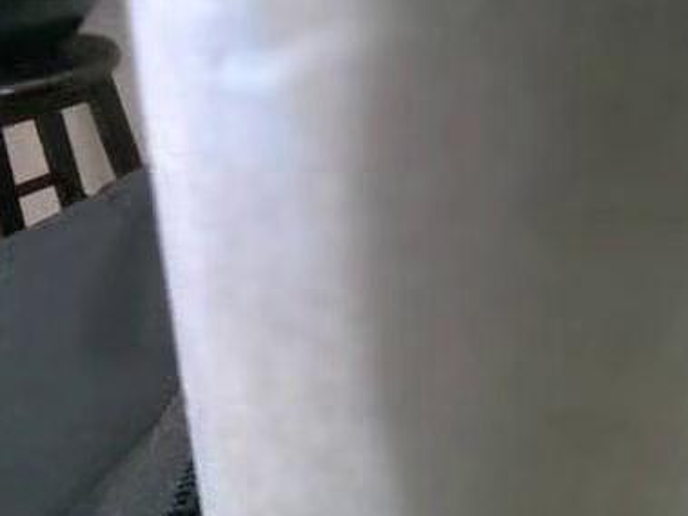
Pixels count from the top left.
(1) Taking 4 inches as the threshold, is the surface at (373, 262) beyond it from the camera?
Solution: no
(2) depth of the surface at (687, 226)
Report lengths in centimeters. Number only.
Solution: 4.5
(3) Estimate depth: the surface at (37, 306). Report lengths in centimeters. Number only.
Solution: 34.2
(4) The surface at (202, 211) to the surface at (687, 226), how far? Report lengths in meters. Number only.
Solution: 0.033
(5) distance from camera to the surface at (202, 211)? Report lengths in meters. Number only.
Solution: 0.055
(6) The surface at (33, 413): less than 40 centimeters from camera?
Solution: yes
